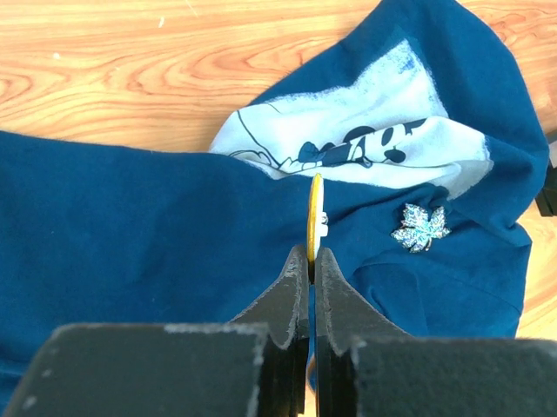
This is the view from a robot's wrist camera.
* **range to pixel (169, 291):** 203 millimeters.
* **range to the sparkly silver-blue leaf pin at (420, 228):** 254 millimeters.
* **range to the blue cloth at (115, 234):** 200 millimeters.
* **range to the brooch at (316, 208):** 135 millimeters.
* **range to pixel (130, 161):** 207 millimeters.
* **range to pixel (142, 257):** 202 millimeters.
